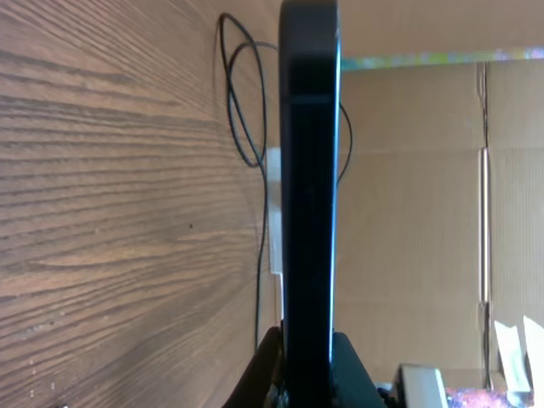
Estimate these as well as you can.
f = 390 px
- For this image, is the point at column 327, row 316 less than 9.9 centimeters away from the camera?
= Yep.
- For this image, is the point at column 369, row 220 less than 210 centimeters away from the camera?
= Yep.
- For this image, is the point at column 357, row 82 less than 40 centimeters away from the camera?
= Nope.
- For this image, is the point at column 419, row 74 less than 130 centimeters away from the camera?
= Yep.
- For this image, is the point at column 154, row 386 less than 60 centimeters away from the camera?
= Yep.
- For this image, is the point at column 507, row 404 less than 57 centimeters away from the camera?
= Nope.
